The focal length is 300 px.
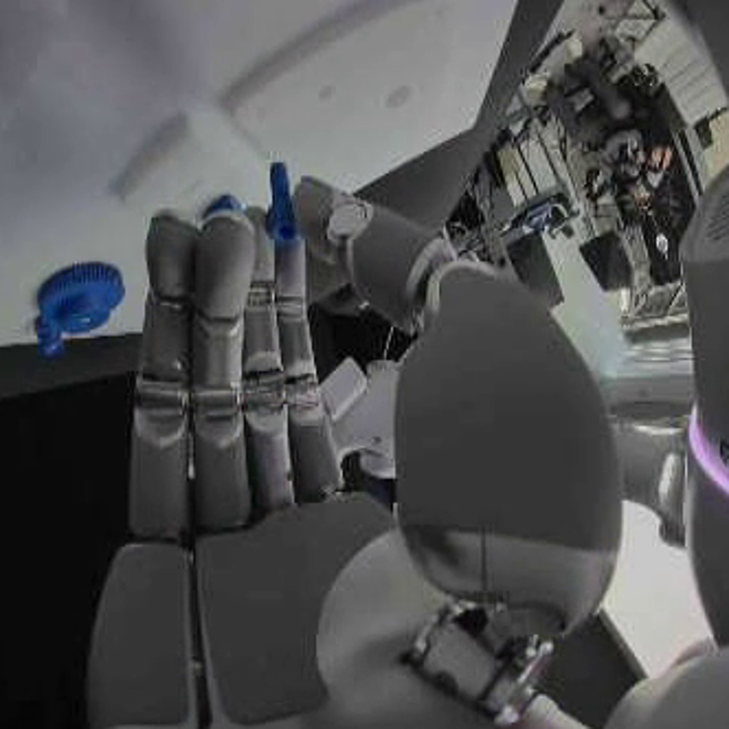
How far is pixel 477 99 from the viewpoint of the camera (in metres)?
0.182

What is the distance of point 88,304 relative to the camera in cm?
13.3

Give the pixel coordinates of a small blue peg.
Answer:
(282,200)

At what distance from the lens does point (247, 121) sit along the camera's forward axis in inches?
4.35

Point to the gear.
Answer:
(77, 297)

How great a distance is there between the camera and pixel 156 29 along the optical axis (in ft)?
0.171

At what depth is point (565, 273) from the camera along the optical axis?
263.4 centimetres

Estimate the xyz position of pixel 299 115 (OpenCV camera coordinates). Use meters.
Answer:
(-0.032, -0.100, 0.124)

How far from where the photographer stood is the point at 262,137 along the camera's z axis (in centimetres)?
12.4

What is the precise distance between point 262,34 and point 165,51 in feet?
0.118

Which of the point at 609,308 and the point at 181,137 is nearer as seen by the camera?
the point at 181,137

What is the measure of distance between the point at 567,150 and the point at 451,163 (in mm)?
2845

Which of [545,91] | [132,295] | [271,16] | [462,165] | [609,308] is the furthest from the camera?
[609,308]

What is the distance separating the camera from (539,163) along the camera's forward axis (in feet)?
7.247

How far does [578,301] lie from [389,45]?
11.184 feet

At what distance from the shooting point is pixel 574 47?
3.716 ft

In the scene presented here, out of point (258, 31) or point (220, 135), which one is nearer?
point (258, 31)

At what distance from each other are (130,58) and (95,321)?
152 millimetres

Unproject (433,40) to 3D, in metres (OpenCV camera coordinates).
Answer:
(0.038, -0.132, 0.112)
